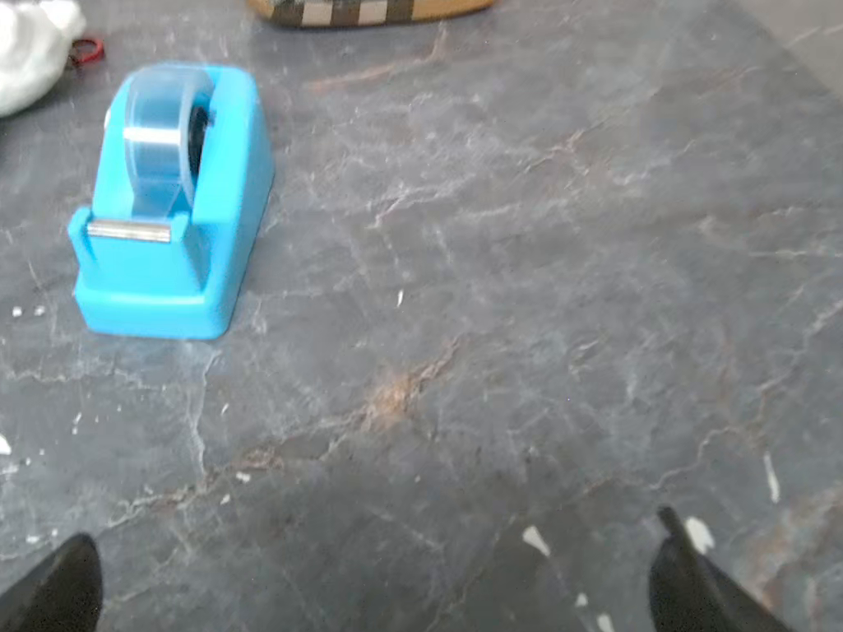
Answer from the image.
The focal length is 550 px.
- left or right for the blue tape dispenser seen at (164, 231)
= left
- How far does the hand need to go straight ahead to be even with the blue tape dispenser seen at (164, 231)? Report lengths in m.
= 0.090
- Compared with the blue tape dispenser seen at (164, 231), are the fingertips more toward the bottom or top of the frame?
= bottom
